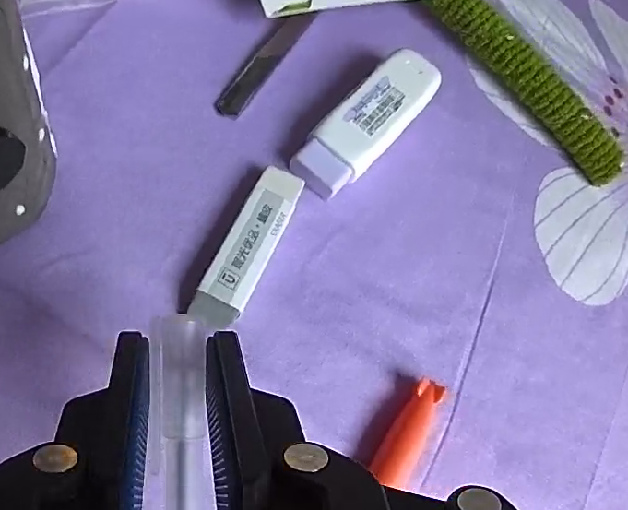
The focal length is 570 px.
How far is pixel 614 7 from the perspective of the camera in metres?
0.33

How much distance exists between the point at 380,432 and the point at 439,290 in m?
0.06

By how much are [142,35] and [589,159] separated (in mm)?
212

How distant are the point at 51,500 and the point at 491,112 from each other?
24.4 centimetres

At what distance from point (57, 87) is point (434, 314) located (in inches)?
6.74

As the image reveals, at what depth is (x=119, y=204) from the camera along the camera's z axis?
0.629 feet

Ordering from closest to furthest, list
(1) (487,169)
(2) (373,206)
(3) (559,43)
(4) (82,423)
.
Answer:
1. (4) (82,423)
2. (2) (373,206)
3. (1) (487,169)
4. (3) (559,43)

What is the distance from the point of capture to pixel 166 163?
0.20m

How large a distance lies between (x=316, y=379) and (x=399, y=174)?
8.9 centimetres

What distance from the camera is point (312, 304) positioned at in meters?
0.20

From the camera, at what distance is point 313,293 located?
0.20m

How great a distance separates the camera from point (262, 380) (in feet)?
0.59

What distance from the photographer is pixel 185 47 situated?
0.23m

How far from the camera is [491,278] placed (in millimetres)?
219

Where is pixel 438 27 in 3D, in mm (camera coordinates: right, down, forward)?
(68, -112, 270)

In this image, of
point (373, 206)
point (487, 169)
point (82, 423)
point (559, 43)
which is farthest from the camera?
point (559, 43)

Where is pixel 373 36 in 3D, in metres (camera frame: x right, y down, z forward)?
(0.031, -0.101, 0.254)

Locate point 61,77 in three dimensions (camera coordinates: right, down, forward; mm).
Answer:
(-101, -72, 206)

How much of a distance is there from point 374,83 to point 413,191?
45 millimetres

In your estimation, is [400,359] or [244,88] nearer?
[400,359]

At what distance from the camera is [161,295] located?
183 mm

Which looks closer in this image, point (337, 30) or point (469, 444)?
point (469, 444)

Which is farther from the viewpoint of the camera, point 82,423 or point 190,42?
point 190,42
